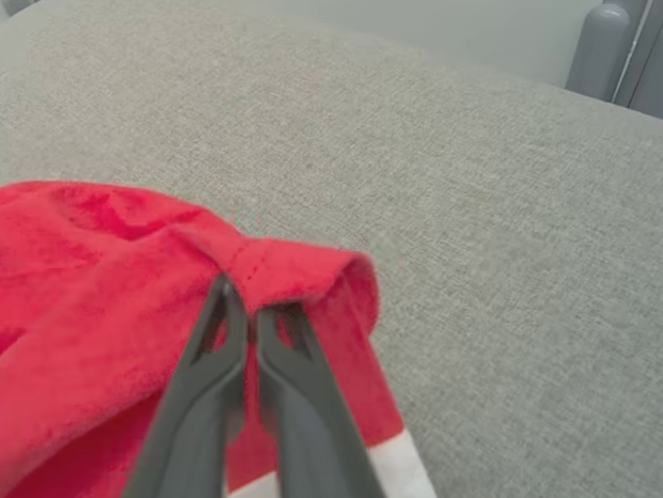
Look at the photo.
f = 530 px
* **Euclidean the surface at (567, 118)–the surface at (169, 136):** 21.7 cm.
* **farthest of the surface at (551, 337) and the surface at (479, 140):** The surface at (479, 140).
* **estimated depth of the surface at (373, 188):** 26.5 cm.
* **depth at the surface at (396, 252):** 23.9 cm.
* **depth to the surface at (567, 118):** 30.2 cm.
* **larger camera distance the surface at (169, 136) or the surface at (214, 55):** The surface at (214, 55).
* **Distance (the surface at (479, 140), the surface at (396, 252)):** 8.6 cm.
